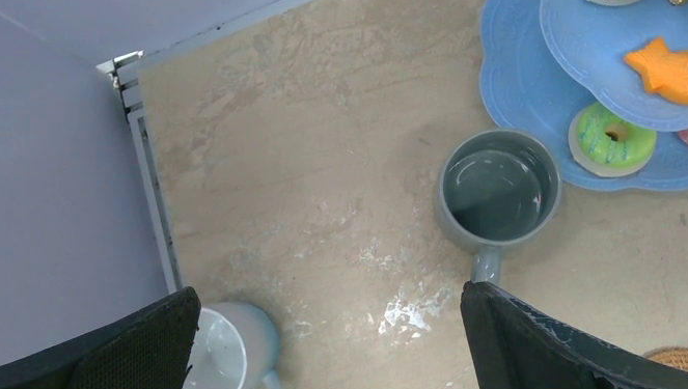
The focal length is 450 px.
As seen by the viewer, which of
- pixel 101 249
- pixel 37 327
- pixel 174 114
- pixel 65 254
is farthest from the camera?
pixel 174 114

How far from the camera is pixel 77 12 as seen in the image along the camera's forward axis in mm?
463

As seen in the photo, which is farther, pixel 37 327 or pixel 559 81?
pixel 559 81

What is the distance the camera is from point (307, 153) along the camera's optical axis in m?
0.462

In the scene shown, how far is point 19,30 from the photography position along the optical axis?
1.487 feet

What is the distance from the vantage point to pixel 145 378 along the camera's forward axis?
0.348 ft

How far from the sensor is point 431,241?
420 millimetres

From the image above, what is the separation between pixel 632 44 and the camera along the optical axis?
12.18 inches

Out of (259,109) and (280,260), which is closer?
(280,260)

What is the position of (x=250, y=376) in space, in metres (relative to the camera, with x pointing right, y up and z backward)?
(-0.077, -0.150, -0.364)

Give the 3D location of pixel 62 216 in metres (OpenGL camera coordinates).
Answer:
(-0.261, -0.021, -0.420)

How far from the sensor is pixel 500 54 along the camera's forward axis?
425mm

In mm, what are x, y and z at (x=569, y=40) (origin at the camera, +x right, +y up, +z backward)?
(158, 108, -311)

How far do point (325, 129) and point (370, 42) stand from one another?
10.1cm

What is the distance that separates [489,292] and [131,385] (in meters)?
0.094

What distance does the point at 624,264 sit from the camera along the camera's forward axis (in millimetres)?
380

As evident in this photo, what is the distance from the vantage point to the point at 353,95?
46.1cm

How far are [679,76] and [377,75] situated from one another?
0.257 m

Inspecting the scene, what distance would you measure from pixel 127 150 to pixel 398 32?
0.343m

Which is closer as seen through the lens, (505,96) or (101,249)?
(505,96)

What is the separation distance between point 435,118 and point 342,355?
0.808ft

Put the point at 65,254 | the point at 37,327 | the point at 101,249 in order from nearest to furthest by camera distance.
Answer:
1. the point at 37,327
2. the point at 65,254
3. the point at 101,249

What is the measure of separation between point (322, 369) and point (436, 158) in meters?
0.233
